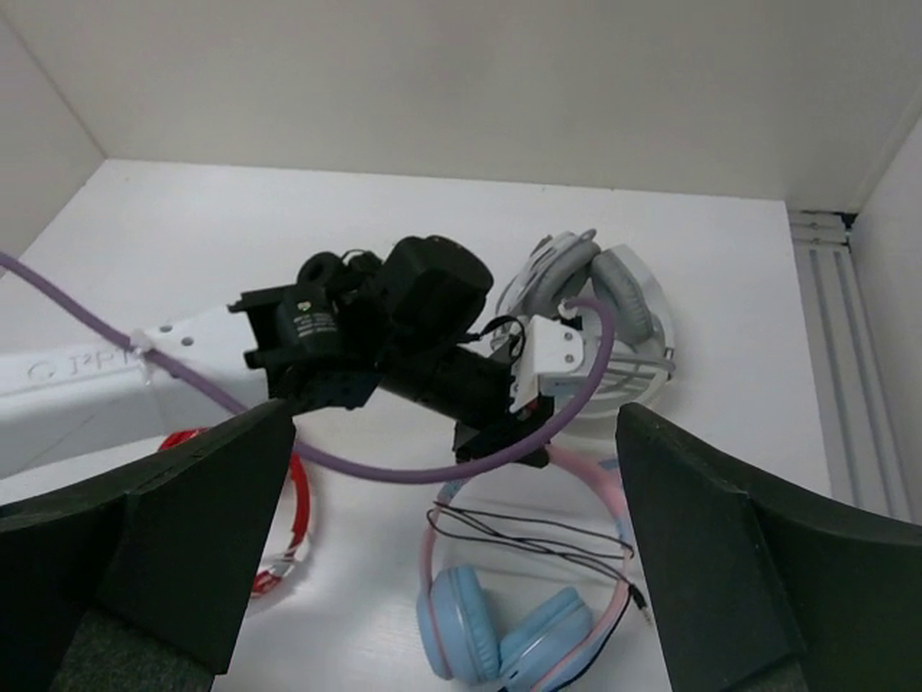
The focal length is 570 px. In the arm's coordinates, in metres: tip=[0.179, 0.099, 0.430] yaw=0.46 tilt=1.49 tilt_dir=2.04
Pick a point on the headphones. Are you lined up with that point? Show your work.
Headphones: pixel (555, 642)
Going straight down, the gripper lands at: (516, 623)
Offset right in the image: about 0.028 m
Offset up in the image: about -0.014 m
Image right, in the arm's axes = (cos(yaw), sin(yaw)) = (cos(0.46), sin(0.46)) = (0.896, 0.444)
Image up, in the arm's axes = (-sin(yaw), cos(yaw)) = (-0.444, 0.896)
Move = offset right * image right + offset up * image up = 0.028 * (0.896, 0.444) + (-0.014) * (-0.444, 0.896) = (0.031, 0.000) m
Target = tip + move = (0.179, 0.099) + (0.031, 0.000) = (0.210, 0.099) m
Length of the move = sqrt(0.031^2 + 0.000^2) = 0.031 m
Lined up (within 0.02 m)? 0.031 >= 0.02, so no
